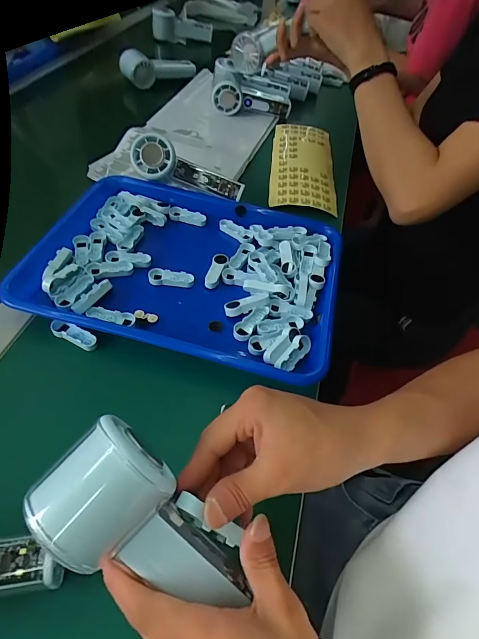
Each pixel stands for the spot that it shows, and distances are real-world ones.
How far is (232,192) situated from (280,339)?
232mm

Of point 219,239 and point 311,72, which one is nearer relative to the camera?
point 219,239

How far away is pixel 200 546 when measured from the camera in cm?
21.4

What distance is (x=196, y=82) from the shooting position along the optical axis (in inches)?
29.43

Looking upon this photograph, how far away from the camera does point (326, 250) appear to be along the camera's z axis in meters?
0.468

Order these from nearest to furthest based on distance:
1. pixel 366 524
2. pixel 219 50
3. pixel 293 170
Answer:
pixel 366 524 → pixel 293 170 → pixel 219 50

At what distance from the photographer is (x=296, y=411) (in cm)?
22.8

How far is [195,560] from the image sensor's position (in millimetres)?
212

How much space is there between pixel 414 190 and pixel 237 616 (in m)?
0.431

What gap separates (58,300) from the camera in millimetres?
391

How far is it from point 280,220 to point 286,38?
257 millimetres

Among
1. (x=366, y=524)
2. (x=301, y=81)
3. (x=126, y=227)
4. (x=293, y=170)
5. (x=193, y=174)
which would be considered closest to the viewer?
(x=366, y=524)

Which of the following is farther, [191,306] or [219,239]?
[219,239]

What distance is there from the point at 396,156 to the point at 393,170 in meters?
0.014

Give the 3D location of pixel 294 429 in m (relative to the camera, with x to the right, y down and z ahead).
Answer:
(0.032, 0.064, 0.222)

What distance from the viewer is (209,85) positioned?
2.405 ft

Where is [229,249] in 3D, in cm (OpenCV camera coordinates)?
(-1.3, -9.1, 49.5)

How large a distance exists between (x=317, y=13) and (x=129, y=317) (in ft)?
1.406

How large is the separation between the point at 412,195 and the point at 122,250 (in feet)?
1.115

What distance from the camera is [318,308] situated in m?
0.421

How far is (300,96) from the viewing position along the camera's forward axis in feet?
2.426

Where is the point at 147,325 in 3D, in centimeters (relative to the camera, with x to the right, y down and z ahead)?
(-9.4, 0.6, 39.0)

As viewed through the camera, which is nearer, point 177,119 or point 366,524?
point 366,524
